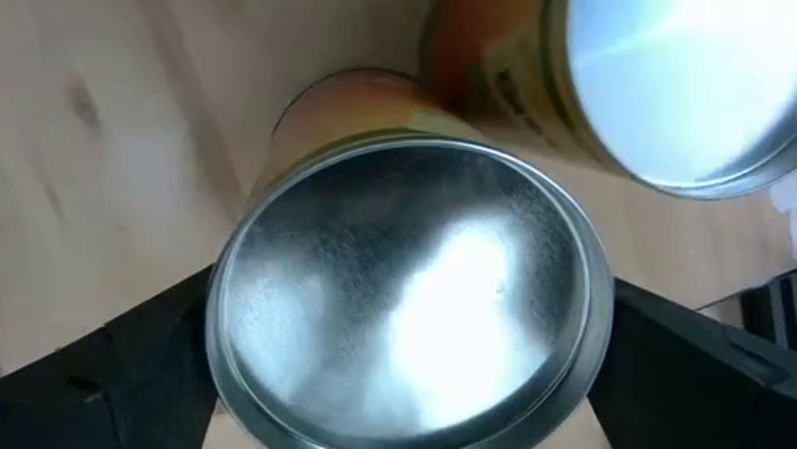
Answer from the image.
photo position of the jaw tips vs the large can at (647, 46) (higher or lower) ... lower
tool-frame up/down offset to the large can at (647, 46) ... up: 5cm
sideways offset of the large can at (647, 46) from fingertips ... right: 4cm
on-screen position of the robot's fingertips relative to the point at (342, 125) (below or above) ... below
